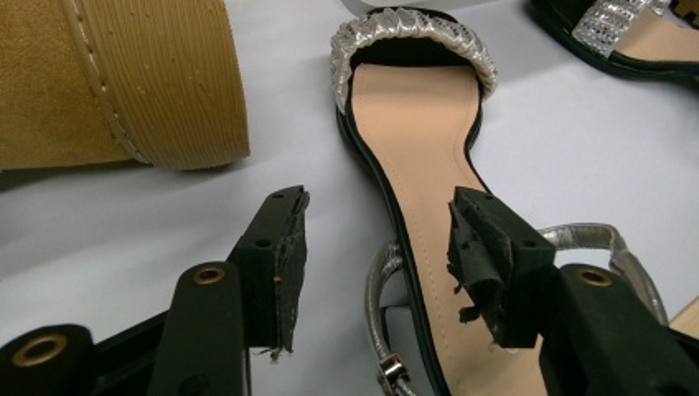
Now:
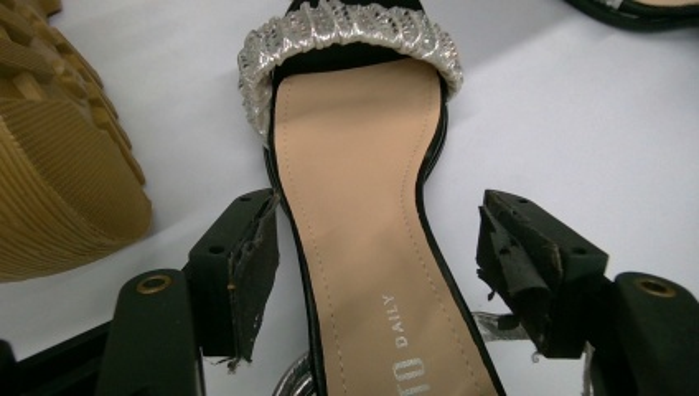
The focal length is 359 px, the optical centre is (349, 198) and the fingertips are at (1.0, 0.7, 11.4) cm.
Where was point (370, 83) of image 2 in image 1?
[424, 78]
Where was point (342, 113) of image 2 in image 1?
[404, 95]
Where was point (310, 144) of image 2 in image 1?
[380, 113]
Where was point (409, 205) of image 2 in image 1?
[464, 165]
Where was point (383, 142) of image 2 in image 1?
[435, 120]
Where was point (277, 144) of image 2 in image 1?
[355, 109]
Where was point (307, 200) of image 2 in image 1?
[384, 149]
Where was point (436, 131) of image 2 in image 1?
[475, 118]
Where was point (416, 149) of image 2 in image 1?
[461, 128]
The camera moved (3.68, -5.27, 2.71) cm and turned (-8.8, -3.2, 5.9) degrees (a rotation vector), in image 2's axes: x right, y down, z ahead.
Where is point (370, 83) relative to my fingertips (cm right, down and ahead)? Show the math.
In image 1: (424, 78)
Lens distortion: small
Corrected for the turn = (424, 78) rotated by (8.8, 3.2, -5.9) degrees = (434, 2)
Parallax in y = 2 − 83 = -81 px
Pixels from centre = 2 − 198 = -196 px
Depth = (focal length × move down − pixels from centre × move ahead) / parallax = (359 × (-5.27) − (-196) × 2.71) / (-81) = (-1891.93 − (-531.16)) / (-81) = -1360.77 / (-81) = 16.8 cm
Right of the camera = (x − centre x) × depth / focal length = (370 − 349) × 16.8 / 359 = 1.0 cm
Down from the camera = (y − centre y) × depth / focal length = (83 − 198) × 16.8 / 359 = -5.4 cm
From the fingertips = (right, down, depth) − fingertips = (1.0, -5.4, 16.8) − (1.0, 0.7, 11.4) = (0.0, -6.1, 5.4) cm
Would closing now pinch that exact spot? no
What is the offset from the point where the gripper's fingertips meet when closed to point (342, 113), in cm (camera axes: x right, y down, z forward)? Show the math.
In image 1: (404, 95)
Lens distortion: small
Corrected for the turn = (404, 95) rotated by (8.8, 3.2, -5.9) degrees = (414, 24)
Parallax in y = 24 − 113 = -89 px
Pixels from centre = 24 − 198 = -174 px
Depth = (focal length × move down − pixels from centre × move ahead) / parallax = (359 × (-5.27) − (-174) × 2.71) / (-89) = (-1891.93 − (-471.54)) / (-89) = -1420.39 / (-89) = 16.0 cm
Right of the camera = (x − centre x) × depth / focal length = (342 − 349) × 16.0 / 359 = -0.3 cm
Down from the camera = (y − centre y) × depth / focal length = (113 − 198) × 16.0 / 359 = -3.8 cm
From the fingertips = (right, down, depth) − fingertips = (-0.3, -3.8, 16.0) − (1.0, 0.7, 11.4) = (-1.3, -4.5, 4.6) cm
Would closing now pinch that exact spot? no
